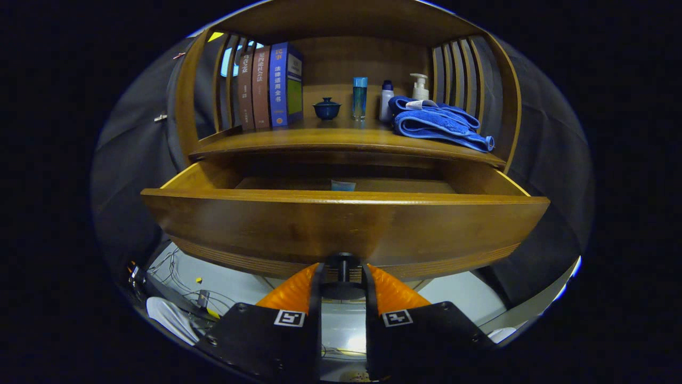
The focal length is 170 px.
How far does the camera sit from the countertop seen at (319, 140) (inches)?
Answer:
8.4 inches
Please tell me the depth of the surface at (433, 117) as seen from the camera. I need it in inches.
Answer:
9.3 inches
Can you measure the surface at (477, 229) to the countertop seen at (319, 140) (inches)?
Answer:
8.5 inches
what is distance of the surface at (290, 116) to the camera
I need it in inches.
Answer:
15.4 inches
Along the viewing direction, how far away is the surface at (260, 241) (inches)?
Answer:
5.3 inches
Work out how far the surface at (310, 127) is from the surface at (260, 241). I need it in inches.
Answer:
10.5 inches
